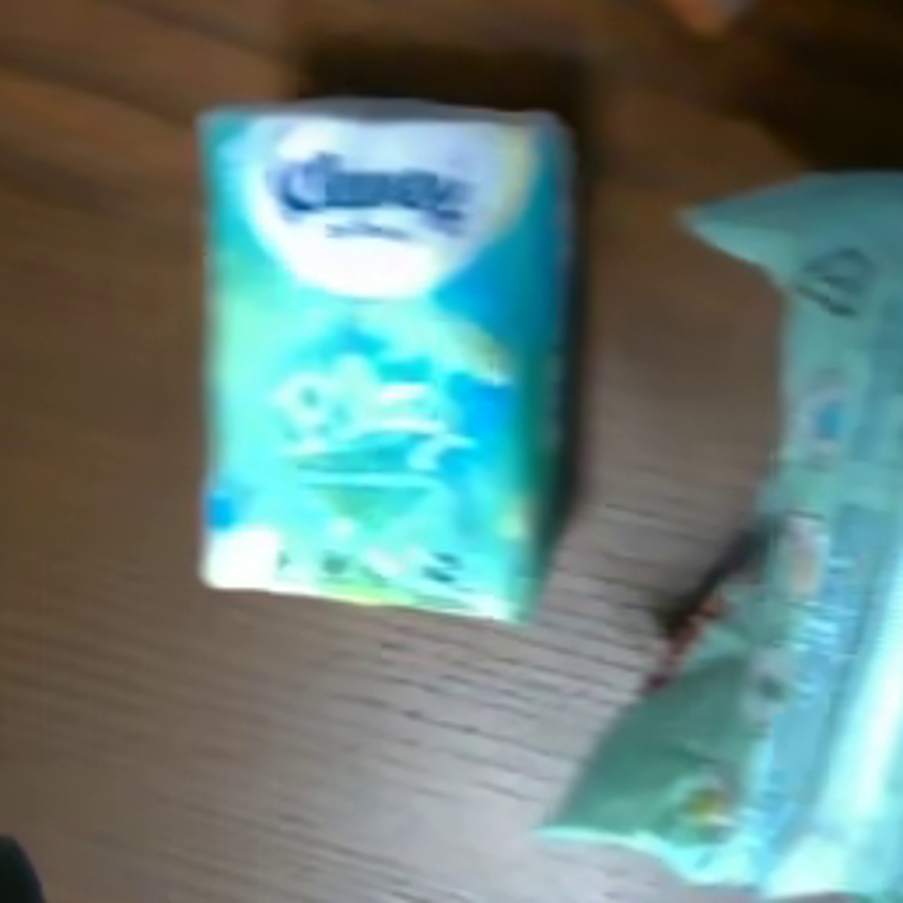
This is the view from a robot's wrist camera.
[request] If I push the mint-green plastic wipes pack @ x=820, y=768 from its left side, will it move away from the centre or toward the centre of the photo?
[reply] Away from the centre
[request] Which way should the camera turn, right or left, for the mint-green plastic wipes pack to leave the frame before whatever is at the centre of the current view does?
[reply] Left
